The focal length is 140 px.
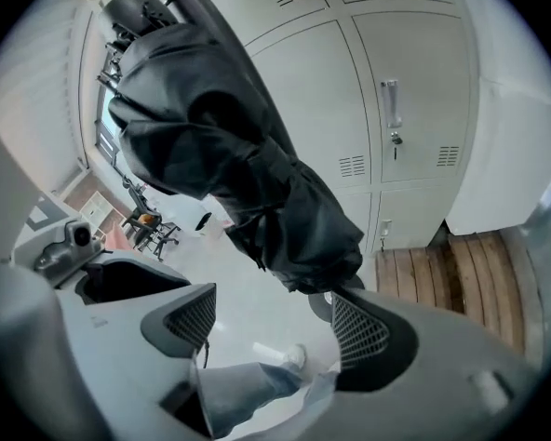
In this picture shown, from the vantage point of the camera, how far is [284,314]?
2.225ft

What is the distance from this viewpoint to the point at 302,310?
655mm

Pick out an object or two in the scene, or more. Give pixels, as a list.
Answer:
- umbrella (248, 167)

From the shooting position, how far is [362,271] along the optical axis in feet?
2.12

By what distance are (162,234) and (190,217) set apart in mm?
761

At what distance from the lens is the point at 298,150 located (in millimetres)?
363

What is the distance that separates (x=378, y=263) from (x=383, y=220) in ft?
0.82

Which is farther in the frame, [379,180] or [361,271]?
[361,271]

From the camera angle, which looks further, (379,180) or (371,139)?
(379,180)

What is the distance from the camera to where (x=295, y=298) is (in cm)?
71.0

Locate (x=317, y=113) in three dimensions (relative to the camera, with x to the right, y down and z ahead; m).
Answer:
(0.098, -0.247, 0.272)

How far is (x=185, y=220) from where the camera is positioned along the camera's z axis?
49.36 inches

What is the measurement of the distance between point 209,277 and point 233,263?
9.95 inches

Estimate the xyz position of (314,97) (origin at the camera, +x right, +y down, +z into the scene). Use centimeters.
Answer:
(8.6, -27.3, 24.5)

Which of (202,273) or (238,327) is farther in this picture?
(202,273)

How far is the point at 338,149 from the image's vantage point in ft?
1.06

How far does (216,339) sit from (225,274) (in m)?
0.46

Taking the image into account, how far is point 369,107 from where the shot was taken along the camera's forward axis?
22.1 centimetres
